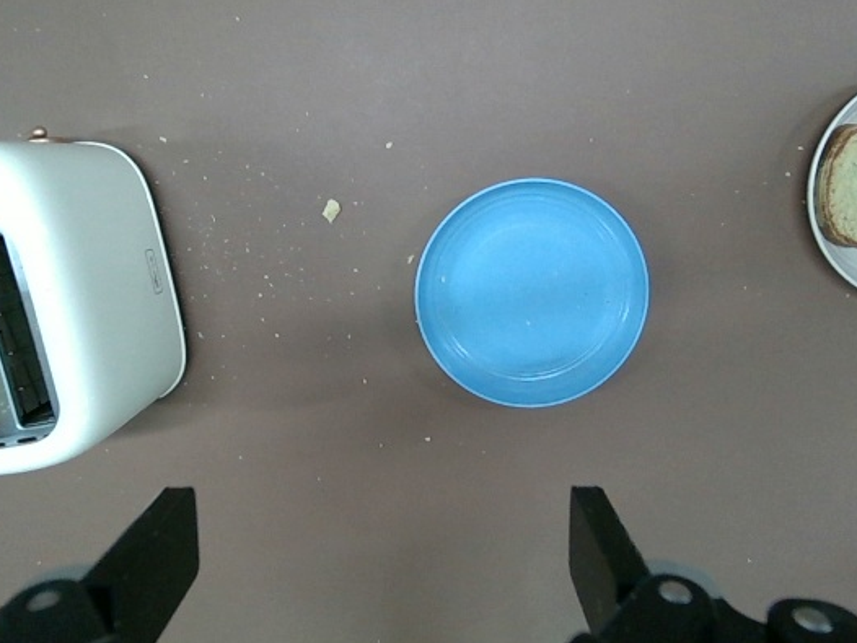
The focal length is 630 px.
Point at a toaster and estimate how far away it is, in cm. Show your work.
Location: (41, 222)
Edge pixels: (4, 143), (77, 455)
Size in the image = √((77 − 4)² + (455 − 143)²) = 320 px
Real size ≈ 21.1 cm
Distance = focal length × real size / size in the image = 630 × 21.1 / 320 = 41.5 cm
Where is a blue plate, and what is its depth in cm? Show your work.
Location: (530, 274)
Edge pixels: (416, 293), (647, 293)
Size in the image = 647 − 416 = 231 px
Real size ≈ 19.7 cm
Distance = focal length × real size / size in the image = 630 × 19.7 / 231 = 53.7 cm
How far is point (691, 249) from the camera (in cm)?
54.9
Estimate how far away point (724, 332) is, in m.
0.559
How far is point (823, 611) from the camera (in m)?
0.094
